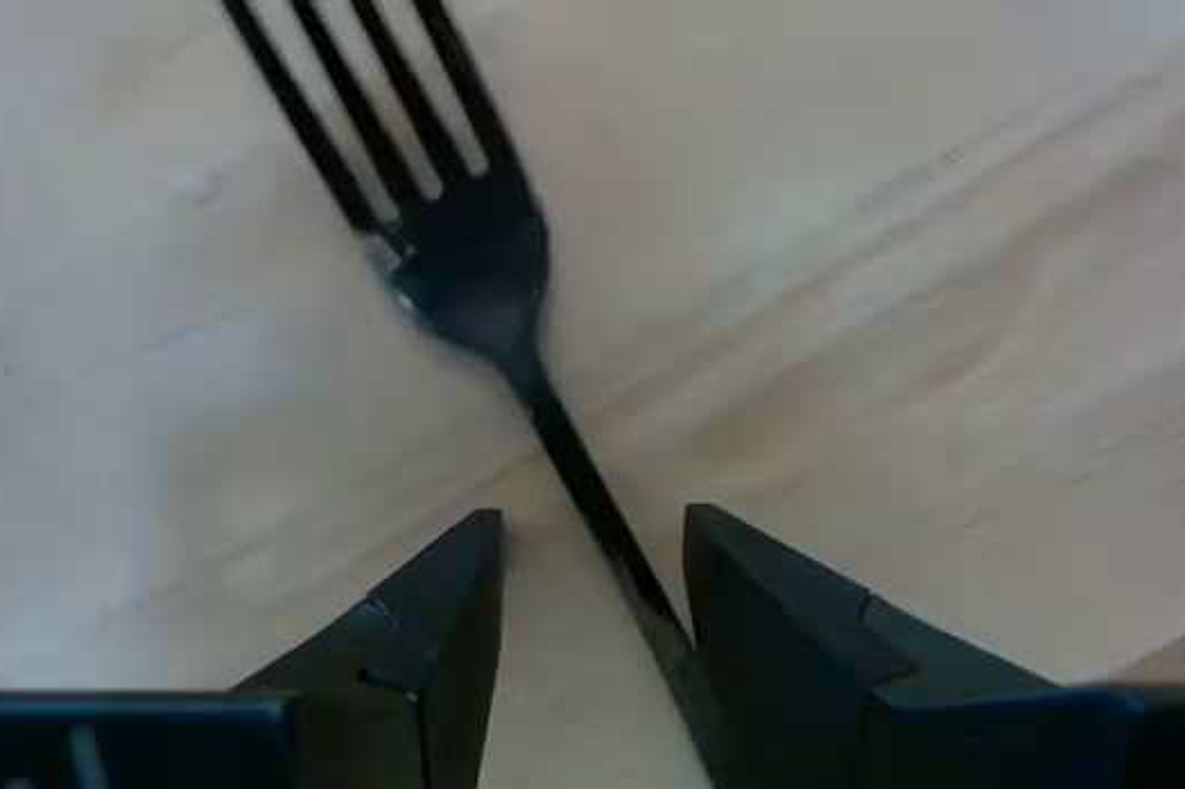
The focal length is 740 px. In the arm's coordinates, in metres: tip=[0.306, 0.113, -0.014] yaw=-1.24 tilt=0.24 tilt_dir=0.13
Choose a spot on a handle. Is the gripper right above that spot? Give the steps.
Handle: pixel (661, 631)
Spot straight below the gripper: (601, 541)
Gap right in the image: about 0.010 m
Gap up in the image: about -0.015 m
Image right, in the arm's axes = (cos(yaw), sin(yaw)) = (cos(-1.24), sin(-1.24)) = (0.325, -0.946)
Image up, in the arm's axes = (-sin(yaw), cos(yaw)) = (0.946, 0.325)
Move = gap right * image right + gap up * image up = 0.010 * (0.325, -0.946) + (-0.015) * (0.946, 0.325) = (-0.011, -0.014) m
Goal = tip + move = (0.306, 0.113) + (-0.011, -0.014) = (0.295, 0.099) m
Length of the move = sqrt((-0.011)^2 + (-0.014)^2) = 0.018 m
Lined up (within 0.02 m)? 0.018 < 0.02, so yes
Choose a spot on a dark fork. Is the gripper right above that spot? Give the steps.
Dark fork: pixel (462, 247)
Spot straight below the gripper: (601, 541)
Gap right in the image: about -0.020 m
Gap up in the image: about 0.043 m
Image right, in the arm's axes = (cos(yaw), sin(yaw)) = (cos(-1.24), sin(-1.24)) = (0.325, -0.946)
Image up, in the arm's axes = (-sin(yaw), cos(yaw)) = (0.946, 0.325)
Move = gap right * image right + gap up * image up = -0.020 * (0.325, -0.946) + 0.043 * (0.946, 0.325) = (0.034, 0.033) m
Goal = tip + move = (0.306, 0.113) + (0.034, 0.033) = (0.340, 0.146) m
Length of the move = sqrt(0.034^2 + 0.033^2) = 0.047 m
Lined up (within 0.02 m)? 0.047 >= 0.02, so no
